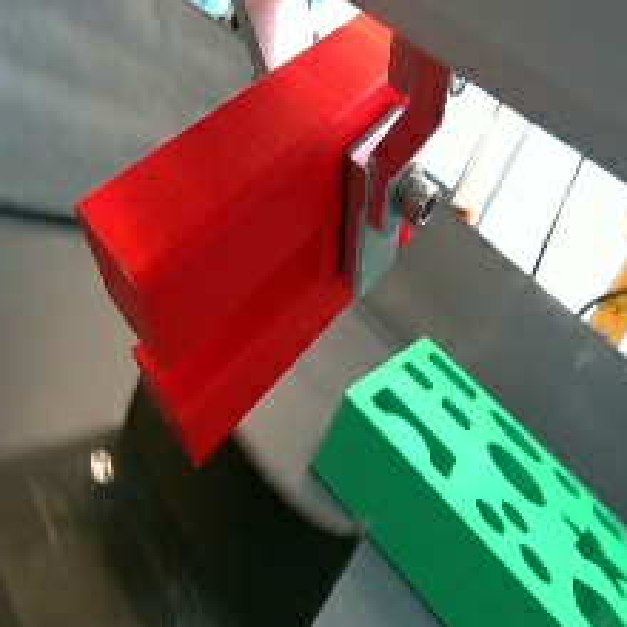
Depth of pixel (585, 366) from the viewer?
49.7 centimeters
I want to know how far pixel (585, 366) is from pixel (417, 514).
33.6 centimeters
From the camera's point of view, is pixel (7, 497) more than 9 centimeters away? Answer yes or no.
yes
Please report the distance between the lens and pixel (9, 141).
30.7 centimeters
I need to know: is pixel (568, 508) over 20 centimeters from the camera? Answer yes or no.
yes
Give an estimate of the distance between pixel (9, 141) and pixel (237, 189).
29.9 centimeters
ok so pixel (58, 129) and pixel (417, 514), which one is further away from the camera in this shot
pixel (58, 129)
